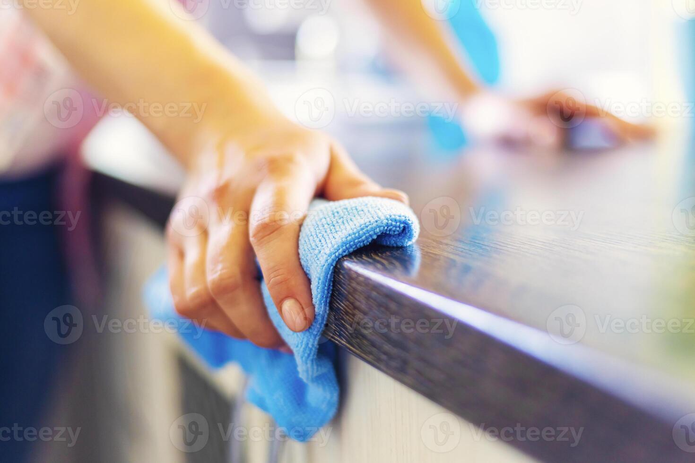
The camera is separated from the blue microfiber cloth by five hundred fifteen millimetres.
